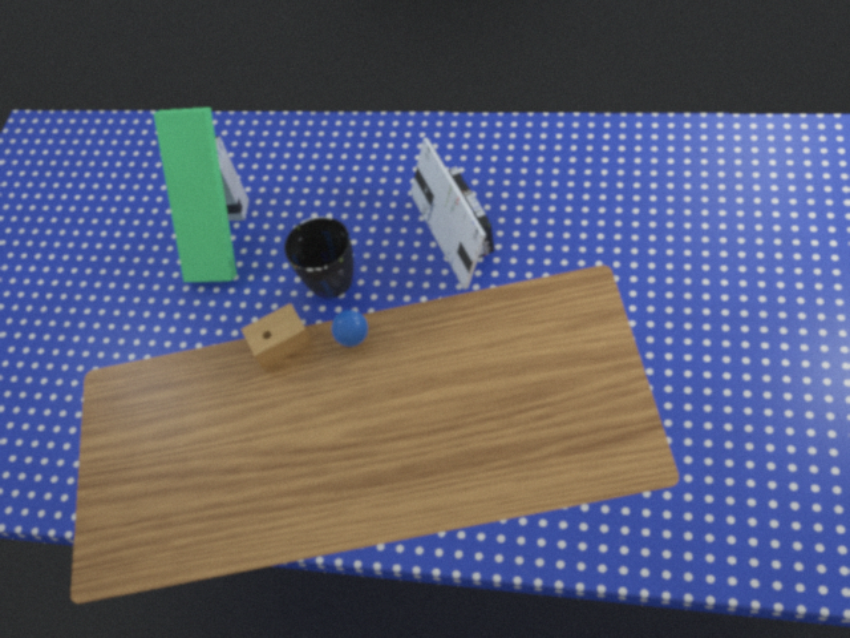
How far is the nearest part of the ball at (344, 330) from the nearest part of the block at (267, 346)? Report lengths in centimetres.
Approx. 2.9 cm.
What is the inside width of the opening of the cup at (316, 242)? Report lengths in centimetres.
Approx. 7.6 cm.
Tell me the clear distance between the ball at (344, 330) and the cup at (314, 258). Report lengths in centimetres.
Approx. 3.7 cm.
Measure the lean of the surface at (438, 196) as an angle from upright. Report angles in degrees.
Approx. 21 deg.
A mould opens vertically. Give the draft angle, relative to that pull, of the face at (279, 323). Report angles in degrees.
Approx. 90 deg.
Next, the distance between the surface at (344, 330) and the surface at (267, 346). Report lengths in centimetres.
Approx. 9.3 cm.
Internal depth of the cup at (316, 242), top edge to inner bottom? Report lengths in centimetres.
Approx. 7.2 cm.
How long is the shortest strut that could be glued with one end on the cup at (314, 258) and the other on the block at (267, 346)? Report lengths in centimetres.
Approx. 2.9 cm.
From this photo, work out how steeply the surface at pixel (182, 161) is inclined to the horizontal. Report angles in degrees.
Approx. 54 deg.
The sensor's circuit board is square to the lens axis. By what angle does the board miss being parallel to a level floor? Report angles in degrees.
Approx. 34 deg.
